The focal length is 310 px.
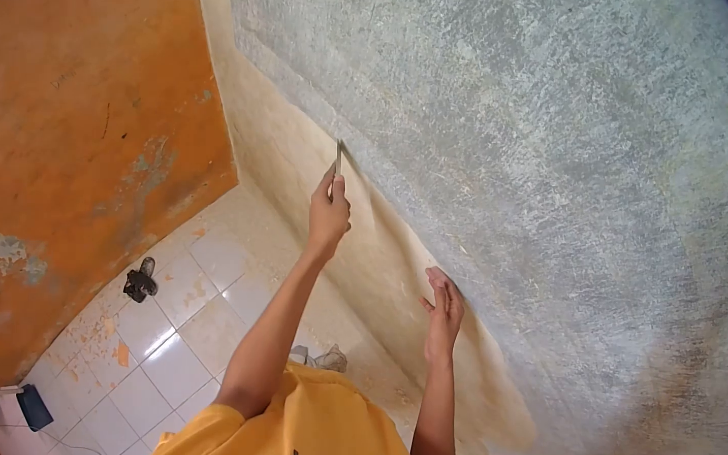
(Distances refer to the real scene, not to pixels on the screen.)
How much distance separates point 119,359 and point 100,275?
1.557 ft

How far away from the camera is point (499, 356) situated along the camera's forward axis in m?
0.550

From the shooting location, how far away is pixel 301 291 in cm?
43.3

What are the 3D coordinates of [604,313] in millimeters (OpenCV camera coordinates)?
(288, 87, 278)

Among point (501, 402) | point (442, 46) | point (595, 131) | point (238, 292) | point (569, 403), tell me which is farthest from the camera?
point (238, 292)

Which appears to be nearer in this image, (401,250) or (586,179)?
(586,179)

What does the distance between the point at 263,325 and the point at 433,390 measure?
288mm

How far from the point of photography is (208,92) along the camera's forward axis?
2.967ft

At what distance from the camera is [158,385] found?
3.898 ft

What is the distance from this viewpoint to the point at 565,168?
250 mm

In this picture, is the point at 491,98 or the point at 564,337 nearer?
the point at 491,98

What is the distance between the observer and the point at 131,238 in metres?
1.211

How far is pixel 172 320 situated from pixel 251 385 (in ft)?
4.239

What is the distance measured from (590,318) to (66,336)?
7.275 feet

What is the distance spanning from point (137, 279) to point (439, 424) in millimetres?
1597

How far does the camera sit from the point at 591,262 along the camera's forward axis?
0.271 meters

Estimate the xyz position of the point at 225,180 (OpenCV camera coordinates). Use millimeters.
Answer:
(-689, -254, 1465)

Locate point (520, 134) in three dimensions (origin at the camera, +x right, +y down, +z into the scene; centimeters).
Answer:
(15.6, -9.6, 27.3)

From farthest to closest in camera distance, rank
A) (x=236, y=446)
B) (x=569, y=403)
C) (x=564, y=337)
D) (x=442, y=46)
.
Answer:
(x=569, y=403), (x=564, y=337), (x=442, y=46), (x=236, y=446)

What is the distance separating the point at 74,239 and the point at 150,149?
492 millimetres

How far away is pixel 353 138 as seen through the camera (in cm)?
52.6

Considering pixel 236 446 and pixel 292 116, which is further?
pixel 292 116

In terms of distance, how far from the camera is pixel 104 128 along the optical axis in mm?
655
